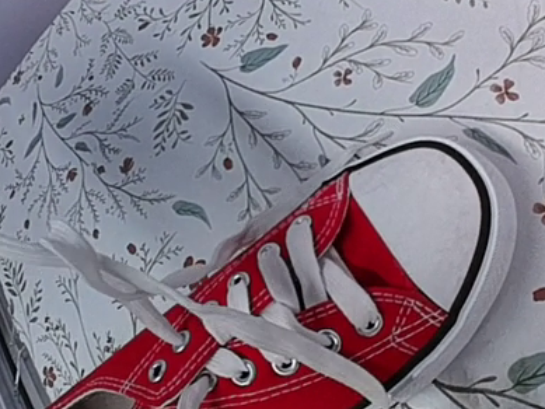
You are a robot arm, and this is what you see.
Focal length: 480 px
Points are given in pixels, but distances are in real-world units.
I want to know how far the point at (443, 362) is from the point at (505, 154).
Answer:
It comes to 9.7 centimeters.
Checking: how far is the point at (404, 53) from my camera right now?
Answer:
It's 24.1 centimeters away.
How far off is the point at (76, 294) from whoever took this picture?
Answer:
Maybe 28.7 centimeters.
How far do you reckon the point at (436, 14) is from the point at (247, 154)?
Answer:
~13.2 centimeters
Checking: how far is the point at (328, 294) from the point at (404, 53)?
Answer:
Approximately 14.3 centimeters.
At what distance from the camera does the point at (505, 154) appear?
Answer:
The point at (505, 154) sits about 19.9 centimeters away.
